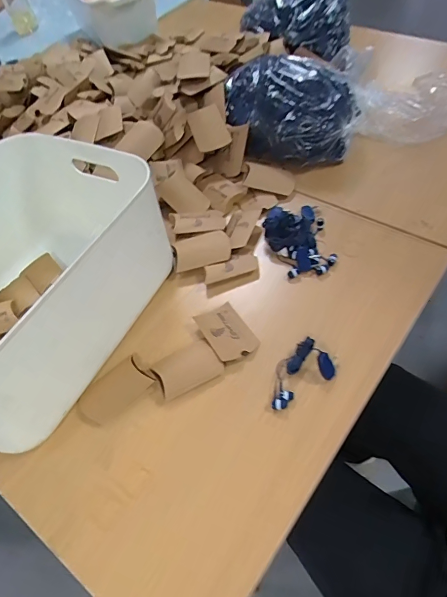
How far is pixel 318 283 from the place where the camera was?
0.551 m

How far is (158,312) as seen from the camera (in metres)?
0.561

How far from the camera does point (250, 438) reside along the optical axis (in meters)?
0.420

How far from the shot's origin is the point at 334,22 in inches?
33.68

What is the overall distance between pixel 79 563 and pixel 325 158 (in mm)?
690

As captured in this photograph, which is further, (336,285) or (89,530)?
(336,285)

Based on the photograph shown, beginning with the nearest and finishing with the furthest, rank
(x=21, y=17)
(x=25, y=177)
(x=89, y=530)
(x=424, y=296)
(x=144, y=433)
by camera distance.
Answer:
(x=89, y=530), (x=144, y=433), (x=424, y=296), (x=25, y=177), (x=21, y=17)

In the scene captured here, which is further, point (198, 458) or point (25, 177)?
point (25, 177)

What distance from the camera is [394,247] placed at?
22.56 inches

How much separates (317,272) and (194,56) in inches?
21.51

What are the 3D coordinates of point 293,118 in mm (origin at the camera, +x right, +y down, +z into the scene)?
(115, -291, 655)

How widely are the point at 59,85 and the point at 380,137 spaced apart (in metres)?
0.720

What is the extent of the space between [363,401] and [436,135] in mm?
597

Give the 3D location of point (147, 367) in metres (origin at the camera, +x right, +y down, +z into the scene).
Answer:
(-0.096, 0.090, 0.490)

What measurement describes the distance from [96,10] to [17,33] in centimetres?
50.4

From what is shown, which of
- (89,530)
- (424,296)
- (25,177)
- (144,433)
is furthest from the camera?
(25,177)

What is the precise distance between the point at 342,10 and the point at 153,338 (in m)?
0.819

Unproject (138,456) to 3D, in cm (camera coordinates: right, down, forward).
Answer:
(-9.8, 18.3, 43.0)

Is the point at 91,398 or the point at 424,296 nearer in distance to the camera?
the point at 91,398

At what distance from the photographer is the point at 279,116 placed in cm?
66.7

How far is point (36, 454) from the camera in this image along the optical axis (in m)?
0.441

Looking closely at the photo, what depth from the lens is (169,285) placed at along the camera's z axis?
1.933 feet

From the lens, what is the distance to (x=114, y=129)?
74.8 cm
